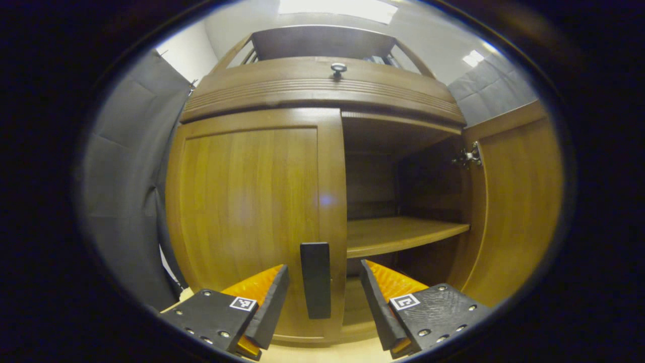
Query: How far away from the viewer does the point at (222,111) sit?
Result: around 21.3 cm
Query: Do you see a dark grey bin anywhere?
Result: no
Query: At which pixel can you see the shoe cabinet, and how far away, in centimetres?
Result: (322,91), 22.7 cm
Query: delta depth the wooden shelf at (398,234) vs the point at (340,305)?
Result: around 9.7 cm
